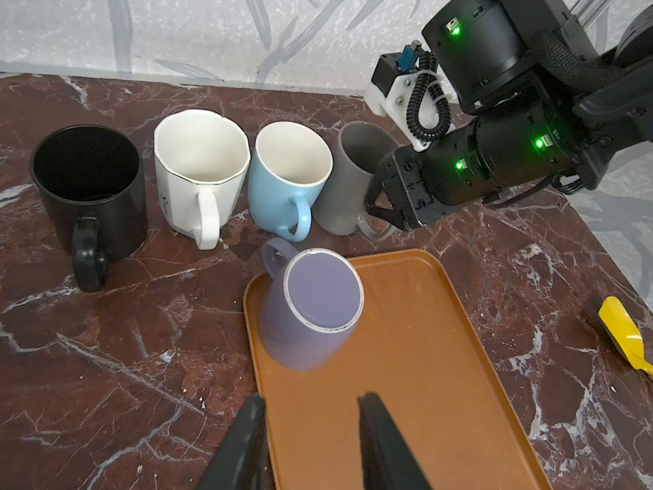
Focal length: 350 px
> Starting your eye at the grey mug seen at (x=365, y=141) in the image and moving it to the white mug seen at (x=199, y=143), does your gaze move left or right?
left
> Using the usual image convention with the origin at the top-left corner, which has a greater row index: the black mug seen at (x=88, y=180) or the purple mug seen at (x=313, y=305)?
the purple mug
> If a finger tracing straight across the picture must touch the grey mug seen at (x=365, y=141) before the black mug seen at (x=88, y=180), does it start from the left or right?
right
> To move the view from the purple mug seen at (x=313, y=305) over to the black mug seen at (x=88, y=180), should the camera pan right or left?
left
